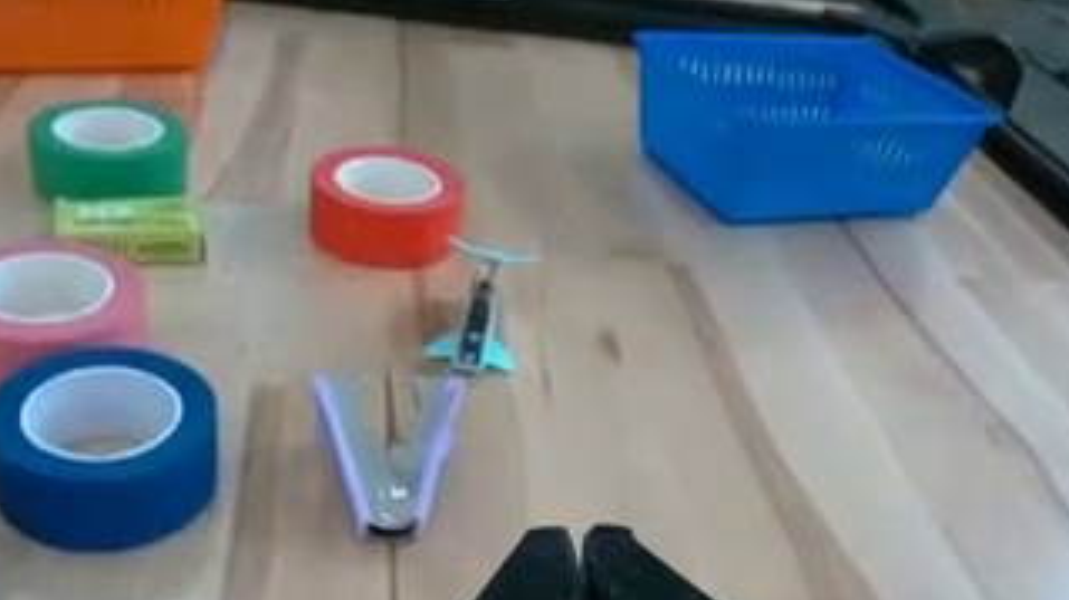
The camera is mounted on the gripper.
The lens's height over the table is 21.1 centimeters.
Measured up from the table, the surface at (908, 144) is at 3.9 centimeters.
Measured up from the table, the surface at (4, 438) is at 2.5 centimeters.
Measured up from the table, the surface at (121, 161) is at 1.9 centimeters.
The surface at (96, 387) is 2.4 centimeters above the table.
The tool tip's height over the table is 13.4 centimeters.
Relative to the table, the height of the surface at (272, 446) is 0.0 centimeters.
